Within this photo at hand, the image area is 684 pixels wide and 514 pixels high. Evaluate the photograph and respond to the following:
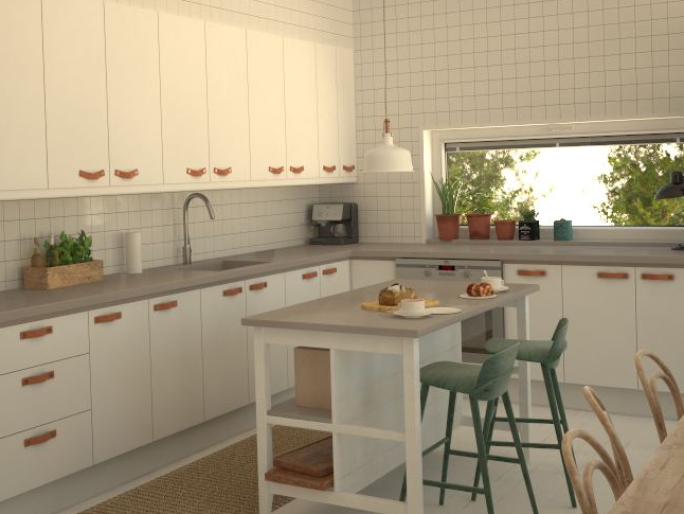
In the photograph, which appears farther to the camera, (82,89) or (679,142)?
(679,142)

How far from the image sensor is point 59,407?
4067mm

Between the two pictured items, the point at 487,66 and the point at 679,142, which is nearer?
the point at 679,142

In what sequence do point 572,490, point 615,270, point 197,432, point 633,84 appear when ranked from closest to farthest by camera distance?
point 572,490
point 197,432
point 615,270
point 633,84

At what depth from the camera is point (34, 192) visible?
4189mm

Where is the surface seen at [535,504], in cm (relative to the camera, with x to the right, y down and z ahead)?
(78, 100, 392)

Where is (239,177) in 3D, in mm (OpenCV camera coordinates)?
(-607, -472, 5545)

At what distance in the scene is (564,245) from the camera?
6.11m

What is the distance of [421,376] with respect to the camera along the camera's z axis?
3.70 metres

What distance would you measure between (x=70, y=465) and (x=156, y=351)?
70cm

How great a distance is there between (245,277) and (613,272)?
2.10 meters

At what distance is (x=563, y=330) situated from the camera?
4106 millimetres

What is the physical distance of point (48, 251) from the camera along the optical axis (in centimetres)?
450

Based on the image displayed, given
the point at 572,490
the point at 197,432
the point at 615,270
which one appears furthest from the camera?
the point at 615,270

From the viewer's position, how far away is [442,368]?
3.81 meters

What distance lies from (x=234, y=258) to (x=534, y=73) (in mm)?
2282

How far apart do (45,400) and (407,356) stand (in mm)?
1583

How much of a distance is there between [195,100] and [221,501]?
2184mm

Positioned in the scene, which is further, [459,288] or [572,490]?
[459,288]

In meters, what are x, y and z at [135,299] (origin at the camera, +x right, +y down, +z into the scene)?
(-0.99, 0.20, 4.47)

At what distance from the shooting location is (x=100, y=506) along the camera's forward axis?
13.8 ft

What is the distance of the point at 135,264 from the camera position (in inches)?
200

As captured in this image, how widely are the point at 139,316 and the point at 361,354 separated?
1.20 meters
